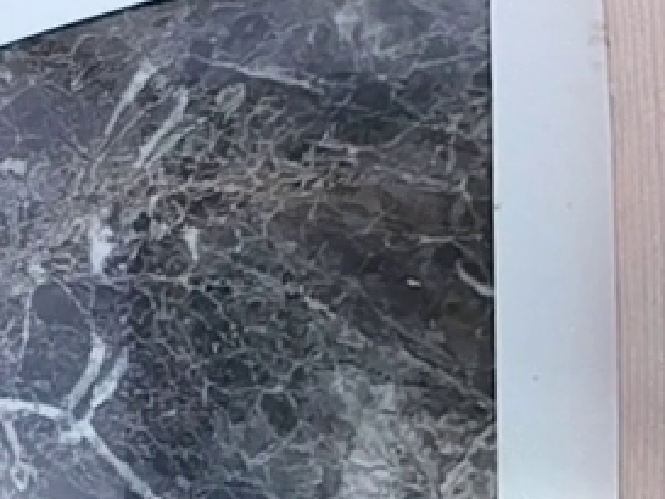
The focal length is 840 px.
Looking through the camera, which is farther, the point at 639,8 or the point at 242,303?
the point at 242,303

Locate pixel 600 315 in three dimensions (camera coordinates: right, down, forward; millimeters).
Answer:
(53, 13, 160)

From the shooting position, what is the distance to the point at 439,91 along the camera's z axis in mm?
181

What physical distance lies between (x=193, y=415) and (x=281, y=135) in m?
0.07

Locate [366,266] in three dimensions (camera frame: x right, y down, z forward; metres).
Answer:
(0.008, 0.004, 0.184)

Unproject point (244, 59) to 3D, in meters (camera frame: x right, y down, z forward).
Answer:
(-0.023, -0.047, 0.205)

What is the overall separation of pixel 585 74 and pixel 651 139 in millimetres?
20

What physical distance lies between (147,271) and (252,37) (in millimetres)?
64

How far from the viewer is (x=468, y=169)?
6.93 inches

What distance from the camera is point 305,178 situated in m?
0.19

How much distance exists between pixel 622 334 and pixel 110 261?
0.13 metres

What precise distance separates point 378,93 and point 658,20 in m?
0.06

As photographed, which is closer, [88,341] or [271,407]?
[271,407]

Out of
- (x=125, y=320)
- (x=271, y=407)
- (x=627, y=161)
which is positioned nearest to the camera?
(x=627, y=161)

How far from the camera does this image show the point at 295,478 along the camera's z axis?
0.18m

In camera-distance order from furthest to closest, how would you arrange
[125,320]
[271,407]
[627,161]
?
1. [125,320]
2. [271,407]
3. [627,161]

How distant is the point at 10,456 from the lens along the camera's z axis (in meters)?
0.23

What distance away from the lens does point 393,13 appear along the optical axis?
0.619ft

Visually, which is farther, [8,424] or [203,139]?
[8,424]

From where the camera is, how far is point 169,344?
0.673 ft

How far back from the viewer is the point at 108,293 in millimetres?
216

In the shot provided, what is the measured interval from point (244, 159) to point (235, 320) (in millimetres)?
38

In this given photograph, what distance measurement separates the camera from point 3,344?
232mm
